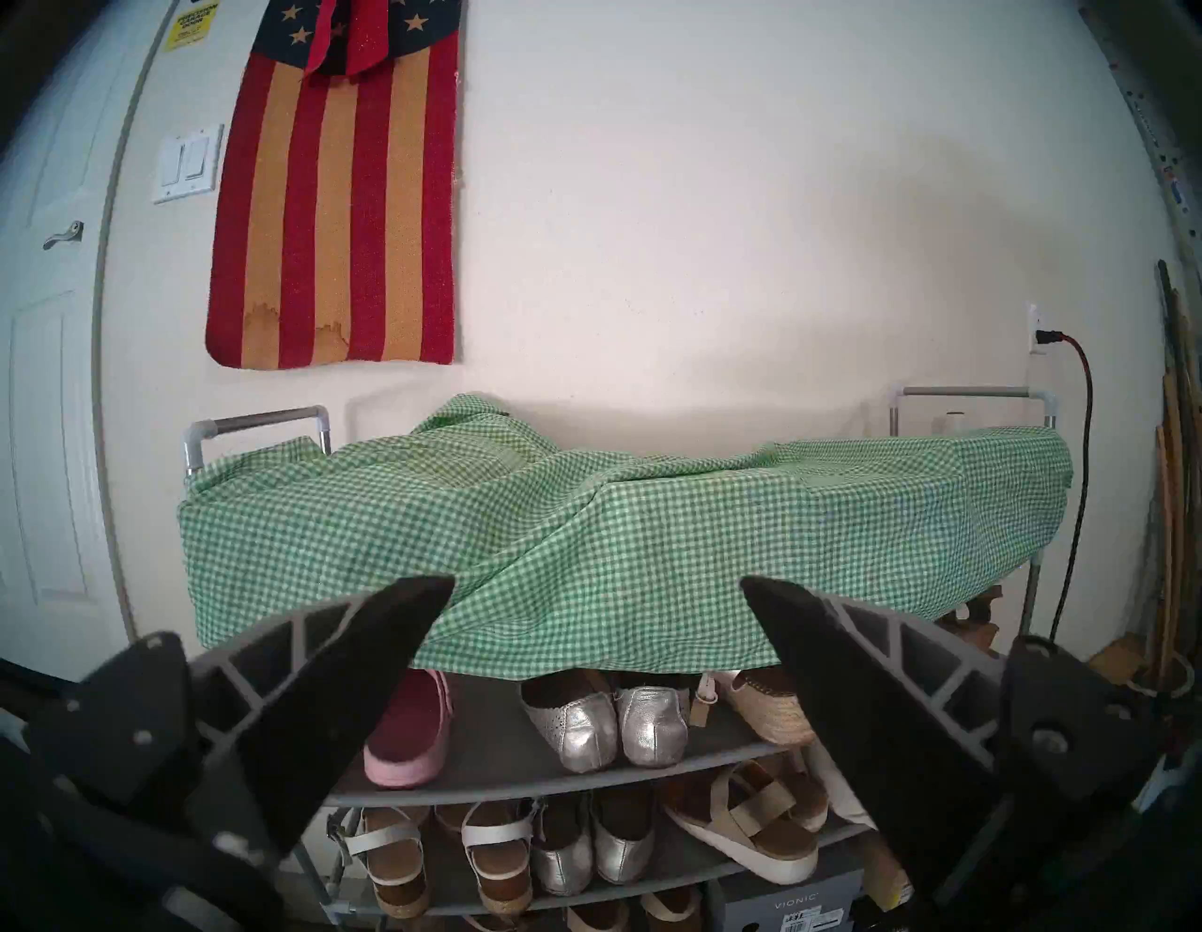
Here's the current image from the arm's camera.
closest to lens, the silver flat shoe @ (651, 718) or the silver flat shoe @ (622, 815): The silver flat shoe @ (651, 718)
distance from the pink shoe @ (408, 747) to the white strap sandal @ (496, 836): 12.5 centimeters
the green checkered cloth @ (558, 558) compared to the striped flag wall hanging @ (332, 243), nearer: The green checkered cloth
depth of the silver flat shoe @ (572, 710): 40.1 centimeters
